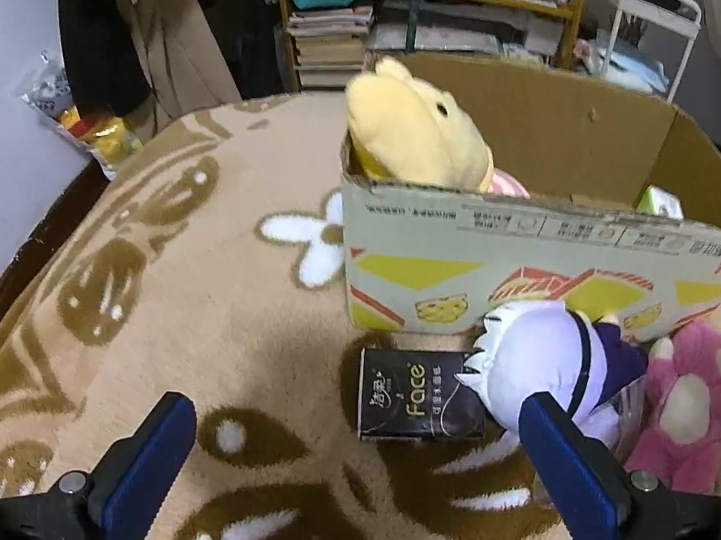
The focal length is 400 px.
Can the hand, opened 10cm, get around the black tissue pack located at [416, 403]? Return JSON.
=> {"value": true}
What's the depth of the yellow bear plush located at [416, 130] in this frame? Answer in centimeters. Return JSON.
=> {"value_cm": 14.2}
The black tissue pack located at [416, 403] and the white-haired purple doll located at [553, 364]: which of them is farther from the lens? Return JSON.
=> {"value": "black tissue pack"}
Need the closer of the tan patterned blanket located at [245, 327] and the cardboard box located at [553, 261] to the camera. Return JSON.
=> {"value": "cardboard box"}
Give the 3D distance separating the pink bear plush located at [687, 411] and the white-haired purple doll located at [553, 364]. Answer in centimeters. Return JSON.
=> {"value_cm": 10.5}
